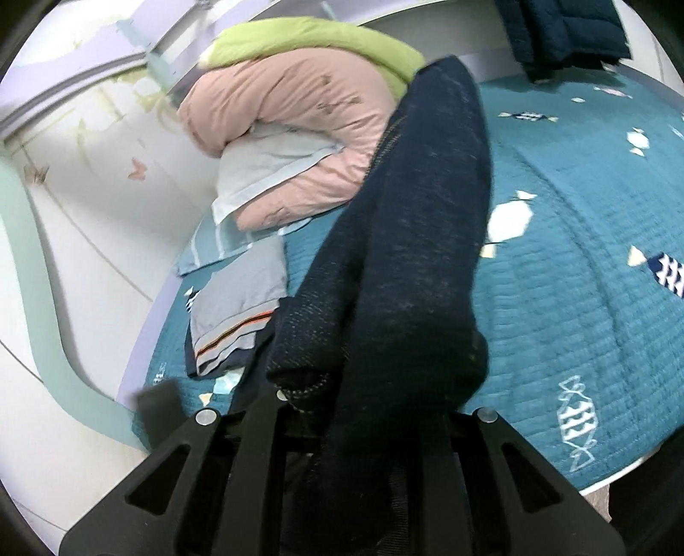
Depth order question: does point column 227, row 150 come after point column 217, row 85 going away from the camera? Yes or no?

Yes.

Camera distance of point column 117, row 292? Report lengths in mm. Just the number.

511

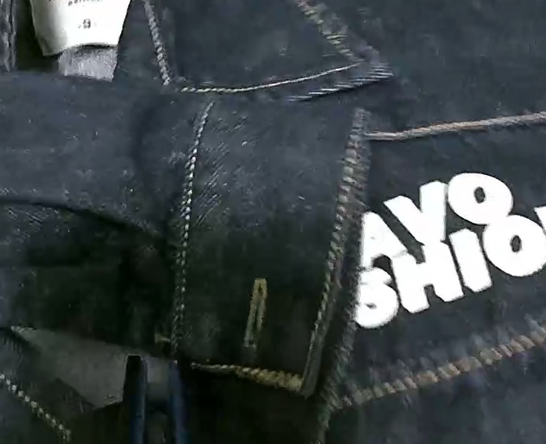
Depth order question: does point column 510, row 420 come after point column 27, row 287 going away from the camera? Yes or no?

No.

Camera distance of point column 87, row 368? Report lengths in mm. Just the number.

123

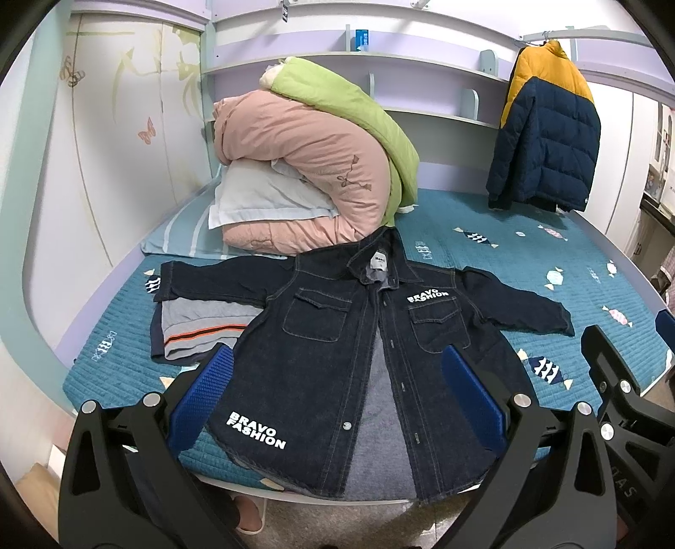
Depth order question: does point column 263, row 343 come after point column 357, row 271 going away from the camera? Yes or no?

No.

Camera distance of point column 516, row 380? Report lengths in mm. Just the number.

361

